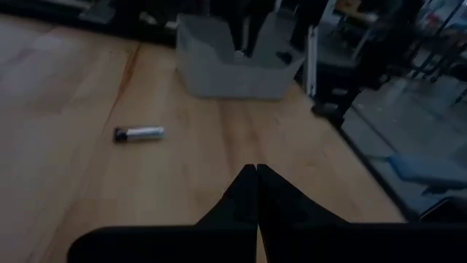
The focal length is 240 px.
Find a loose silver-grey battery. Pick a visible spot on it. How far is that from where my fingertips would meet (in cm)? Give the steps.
Where the fingertips would meet: pixel (257, 174), depth ≈ 11.0 cm
Loose silver-grey battery: pixel (140, 134), depth ≈ 24.7 cm
Ahead = object depth - fingertip depth = 24.7 - 11.0 = 13.7 cm
Right of the fingertips ≈ -10.9 cm
Down from the fingertips ≈ -1.8 cm
Total distance = √(ahead² + right² + down²) = √(13.7² + (-10.9)² + (-1.8)²) = 17.6 cm
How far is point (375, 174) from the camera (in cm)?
32.0
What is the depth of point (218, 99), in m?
0.370
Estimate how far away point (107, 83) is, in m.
0.323
